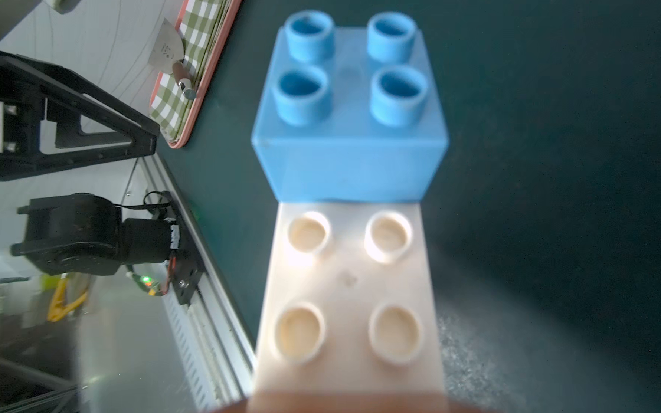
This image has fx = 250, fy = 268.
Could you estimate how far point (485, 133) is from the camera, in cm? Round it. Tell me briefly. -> I'd say 16 centimeters.
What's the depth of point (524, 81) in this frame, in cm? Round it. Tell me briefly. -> I'd say 15 centimeters.
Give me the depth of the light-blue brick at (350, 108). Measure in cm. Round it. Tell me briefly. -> The depth is 6 centimeters.
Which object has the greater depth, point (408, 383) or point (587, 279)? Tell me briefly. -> Point (587, 279) is further.
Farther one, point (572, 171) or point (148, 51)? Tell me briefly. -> That would be point (148, 51).
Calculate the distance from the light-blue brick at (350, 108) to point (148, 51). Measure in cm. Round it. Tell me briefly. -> Around 64 centimeters, point to point.
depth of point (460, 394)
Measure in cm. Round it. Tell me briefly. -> Approximately 16 centimeters.
